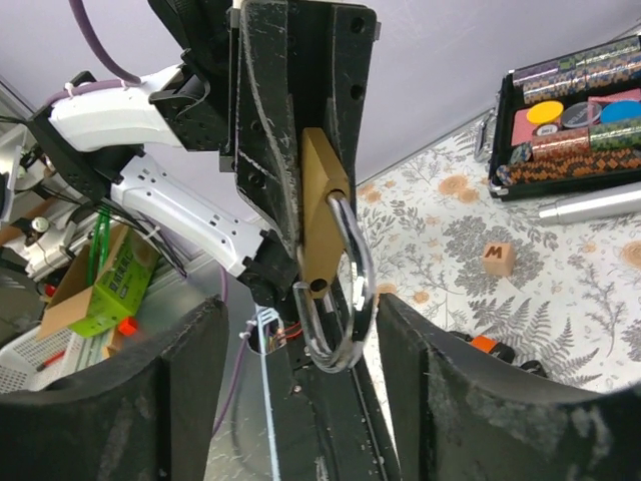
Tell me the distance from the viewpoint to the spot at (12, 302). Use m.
about 2.679 m

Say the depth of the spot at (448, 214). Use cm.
about 66.0 cm

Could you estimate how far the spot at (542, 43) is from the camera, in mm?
about 808 mm

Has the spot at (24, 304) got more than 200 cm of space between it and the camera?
yep

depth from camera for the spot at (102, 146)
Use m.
about 0.468 m

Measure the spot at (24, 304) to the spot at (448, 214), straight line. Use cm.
about 299.0 cm

